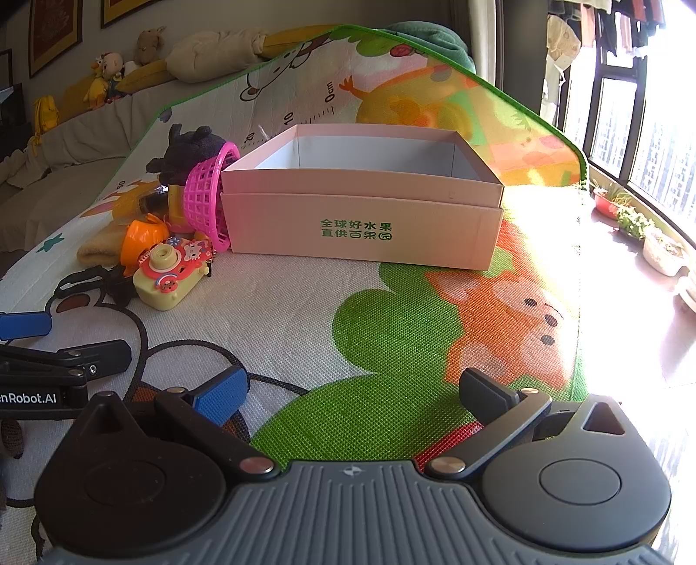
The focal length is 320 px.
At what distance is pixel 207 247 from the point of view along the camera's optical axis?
0.213 m

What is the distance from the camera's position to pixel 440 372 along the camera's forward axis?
16.0 centimetres

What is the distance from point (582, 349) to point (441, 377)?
10.0 centimetres

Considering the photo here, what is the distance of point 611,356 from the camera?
0.514 ft

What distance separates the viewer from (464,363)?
16.4 cm

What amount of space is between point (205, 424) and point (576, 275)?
0.891 ft

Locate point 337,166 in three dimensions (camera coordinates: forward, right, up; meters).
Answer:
(0.380, -0.018, 0.158)

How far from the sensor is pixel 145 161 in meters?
0.686

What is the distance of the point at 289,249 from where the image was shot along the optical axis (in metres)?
0.237

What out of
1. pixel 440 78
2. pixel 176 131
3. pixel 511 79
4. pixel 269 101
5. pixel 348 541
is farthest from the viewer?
pixel 511 79

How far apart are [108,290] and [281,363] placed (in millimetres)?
169

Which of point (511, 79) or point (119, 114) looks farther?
point (119, 114)

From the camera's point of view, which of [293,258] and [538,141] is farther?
[538,141]

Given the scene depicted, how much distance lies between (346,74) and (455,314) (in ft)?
1.688

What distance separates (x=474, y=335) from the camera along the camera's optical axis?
18.0cm

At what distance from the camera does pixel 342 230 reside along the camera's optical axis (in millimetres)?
222

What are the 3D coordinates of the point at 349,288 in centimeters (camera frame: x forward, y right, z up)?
(21.3, -0.2, 0.4)

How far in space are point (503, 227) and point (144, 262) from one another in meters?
0.311

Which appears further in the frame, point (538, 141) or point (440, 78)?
point (440, 78)

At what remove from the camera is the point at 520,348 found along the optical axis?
17.0cm

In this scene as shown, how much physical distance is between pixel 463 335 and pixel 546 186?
0.281 meters

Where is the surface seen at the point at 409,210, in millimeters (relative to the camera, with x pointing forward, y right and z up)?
(207, 38, 55)

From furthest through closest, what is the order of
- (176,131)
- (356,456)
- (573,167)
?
(573,167) > (176,131) > (356,456)
